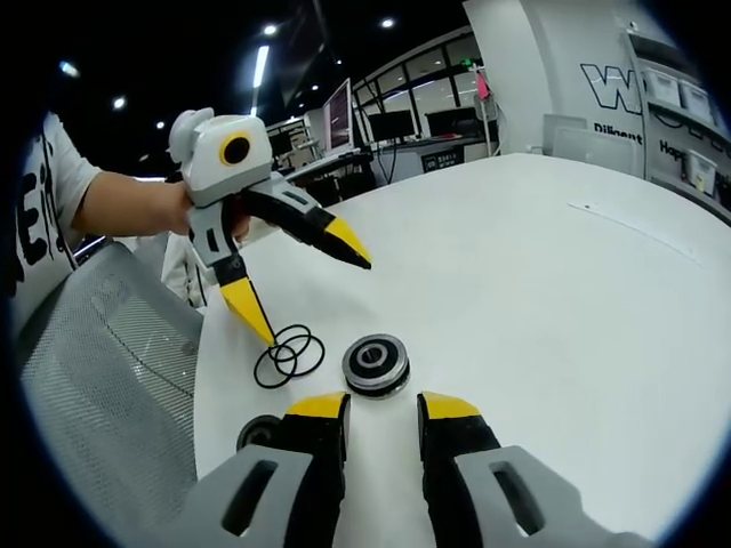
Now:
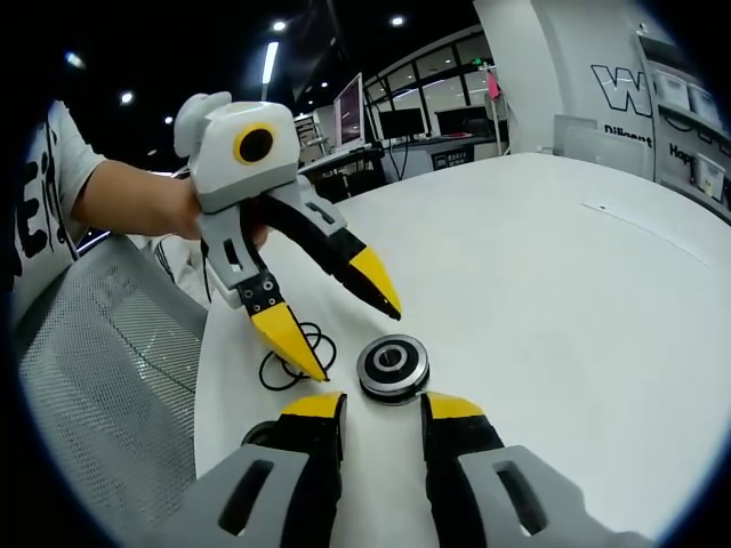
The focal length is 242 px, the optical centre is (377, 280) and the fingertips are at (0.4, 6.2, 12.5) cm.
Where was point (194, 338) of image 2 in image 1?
[191, 344]
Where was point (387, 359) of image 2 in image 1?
[370, 356]
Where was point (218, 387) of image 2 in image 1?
[215, 386]
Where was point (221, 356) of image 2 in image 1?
[216, 356]
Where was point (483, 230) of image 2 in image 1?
[468, 231]
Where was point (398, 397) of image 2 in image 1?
[380, 391]
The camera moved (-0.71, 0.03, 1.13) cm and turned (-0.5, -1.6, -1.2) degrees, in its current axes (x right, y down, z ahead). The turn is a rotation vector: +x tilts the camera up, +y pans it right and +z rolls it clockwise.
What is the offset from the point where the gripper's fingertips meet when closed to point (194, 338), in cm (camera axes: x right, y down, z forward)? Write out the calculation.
Match in image 1: (191, 344)
Lens distortion: too large to triangulate
Estimated depth ≈ 24.2 cm
Right of the camera ≈ -23.8 cm
Down from the camera ≈ 7.5 cm
From the fingertips = (right, down, depth) − fingertips = (-23.8, 7.5, 24.2) − (0.4, 6.2, 12.5) = (-24.2, 1.3, 11.7) cm
Is that point where the fingertips would close? no
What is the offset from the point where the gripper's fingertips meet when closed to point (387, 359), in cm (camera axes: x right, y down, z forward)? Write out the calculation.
Match in image 1: (370, 356)
Lens distortion: small
Corrected for the turn = (370, 356) rotated by (0.5, 1.6, 1.2) degrees = (375, 354)
Disparity in x = 375 − 387 = -12 px
Pixels from centre = 375 − 377 = -2 px
Depth = (focal length × move right − pixels from centre × move ahead) ÷ disparity = (242 × (-0.71) − (-2) × 1.13) ÷ (-12) = (-171.82 − (-2.26)) ÷ (-12) = -169.56 ÷ (-12) = 14.1 cm
Right of the camera ≈ 0.6 cm
Down from the camera ≈ 4.8 cm
From the fingertips = (right, down, depth) − fingertips = (0.6, 4.8, 14.1) − (0.4, 6.2, 12.5) = (0.2, -1.4, 1.6) cm
Is that point where the fingertips would close? no
